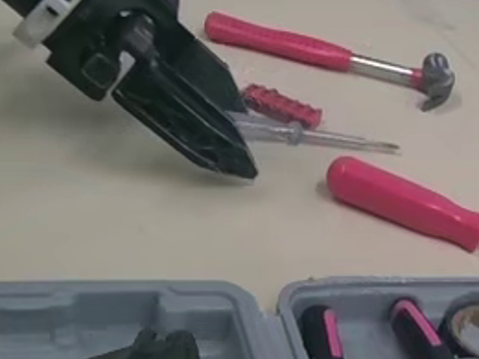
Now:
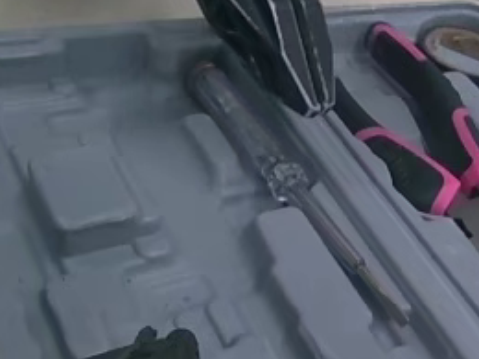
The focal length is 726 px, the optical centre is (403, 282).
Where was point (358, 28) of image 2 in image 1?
[384, 299]
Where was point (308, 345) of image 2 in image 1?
out of view
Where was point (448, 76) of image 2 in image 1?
out of view
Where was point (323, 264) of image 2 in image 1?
out of view
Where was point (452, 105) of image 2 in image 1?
out of view
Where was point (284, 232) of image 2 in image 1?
out of view
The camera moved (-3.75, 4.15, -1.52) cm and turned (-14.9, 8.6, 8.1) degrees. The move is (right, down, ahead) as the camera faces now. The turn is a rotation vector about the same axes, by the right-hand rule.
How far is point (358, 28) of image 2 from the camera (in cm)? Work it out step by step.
Match in image 1: (384, 299)
Lens distortion: small
Without the rotation = (384, 299) rotated by (14.9, -8.6, -8.1) degrees = (260, 117)
Shift in x = 260 - 358 = -98 px
Pixels from centre = 260 - 403 = -143 px
Depth = (focal length × move right - pixels from centre × move ahead) / shift = (726 × (-3.75) - (-143) × (-1.52)) / (-98) = (-2722.5 - 217.36) / (-98) = -2939.86 / (-98) = 30.0 cm
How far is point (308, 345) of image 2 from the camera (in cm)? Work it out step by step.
Match in image 1: out of view, so can't triangulate
Depth ≈ 19.3 cm
